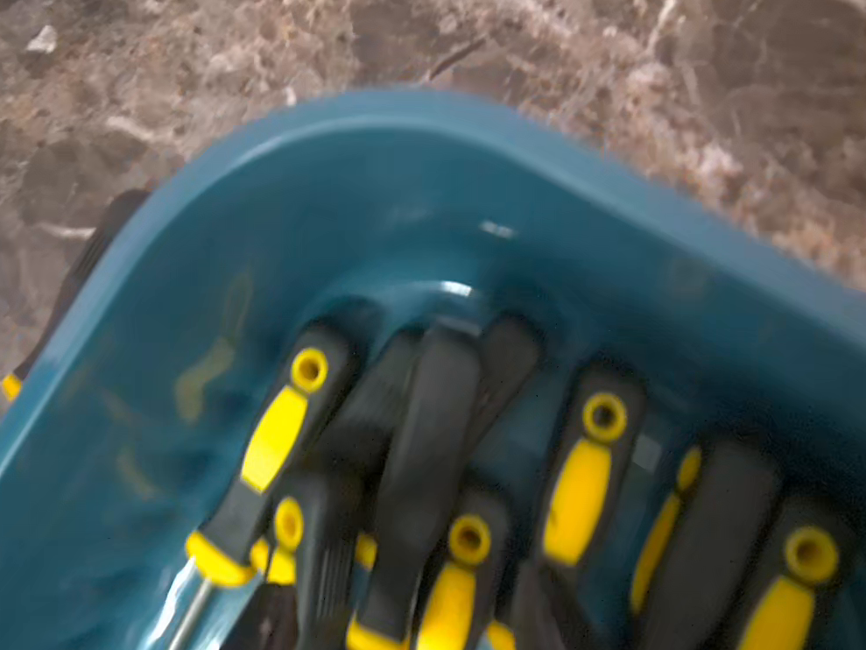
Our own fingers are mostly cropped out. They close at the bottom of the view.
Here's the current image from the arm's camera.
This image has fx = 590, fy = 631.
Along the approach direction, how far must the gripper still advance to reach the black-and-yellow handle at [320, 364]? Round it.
Approx. 5 centimeters.
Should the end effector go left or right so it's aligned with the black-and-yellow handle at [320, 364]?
Left for the black-and-yellow handle at [320, 364].
